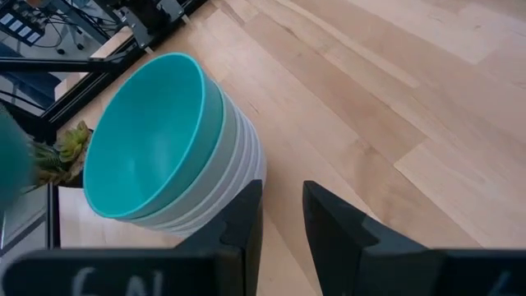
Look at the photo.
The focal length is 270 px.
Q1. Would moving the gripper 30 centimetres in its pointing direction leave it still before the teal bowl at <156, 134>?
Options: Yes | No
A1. No

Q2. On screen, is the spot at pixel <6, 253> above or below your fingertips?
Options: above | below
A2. below

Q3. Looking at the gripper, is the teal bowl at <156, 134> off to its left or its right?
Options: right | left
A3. left

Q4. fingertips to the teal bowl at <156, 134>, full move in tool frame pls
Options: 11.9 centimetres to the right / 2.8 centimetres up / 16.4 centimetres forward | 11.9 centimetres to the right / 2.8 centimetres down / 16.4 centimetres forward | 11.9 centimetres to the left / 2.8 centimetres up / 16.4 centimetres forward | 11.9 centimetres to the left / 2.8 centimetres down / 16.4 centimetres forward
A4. 11.9 centimetres to the left / 2.8 centimetres down / 16.4 centimetres forward

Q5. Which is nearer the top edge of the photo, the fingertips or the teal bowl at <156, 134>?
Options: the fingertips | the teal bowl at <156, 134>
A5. the teal bowl at <156, 134>

